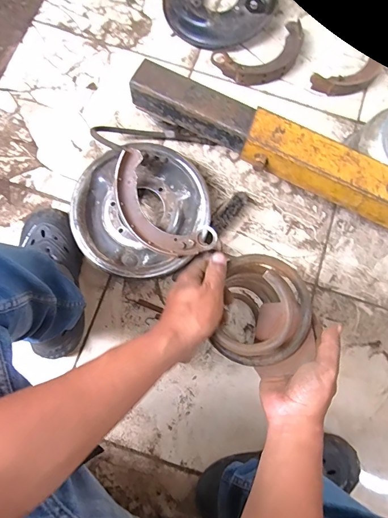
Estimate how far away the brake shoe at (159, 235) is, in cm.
65.4
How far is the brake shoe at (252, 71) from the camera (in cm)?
81.7
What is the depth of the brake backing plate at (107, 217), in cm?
71.1
